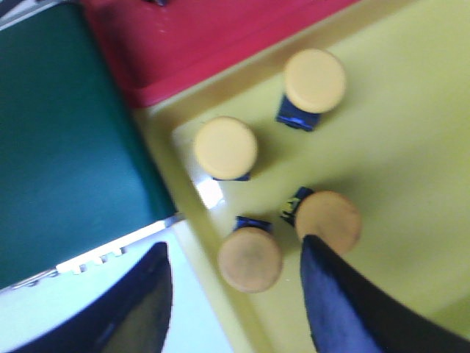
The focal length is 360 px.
How far do I need to slide sideways to line up with the yellow button at (313, 73)? No need to be exact.
Around 2 in to the right.

does the tool need to go right to center on the yellow tray at (391, 148)
Yep.

Robot: what's my move to the bright red tray at (160, 51) in my own frame, on all axes? No need to be exact.
I'd say 3 in to the left, 2 in up and 8 in forward.

Vertical offset of the yellow button at (313, 73) w.r.t. gripper axis, tool frame. No need to be exact.
Around 2 in up, I think.

